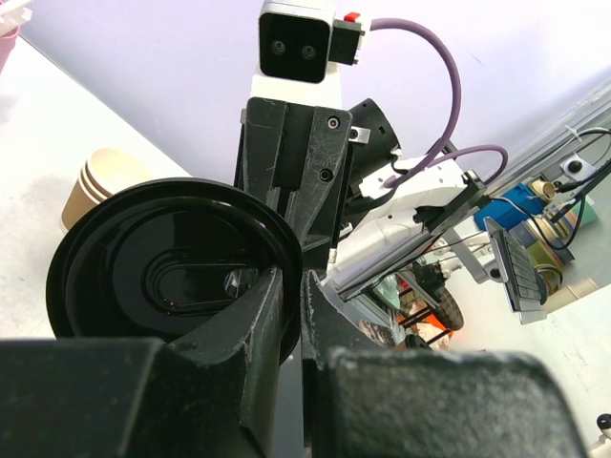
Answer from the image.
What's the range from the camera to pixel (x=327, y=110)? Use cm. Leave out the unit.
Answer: 21.8
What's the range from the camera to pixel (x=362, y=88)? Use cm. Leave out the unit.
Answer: 74.2
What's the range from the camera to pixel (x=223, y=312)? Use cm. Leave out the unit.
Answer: 9.6
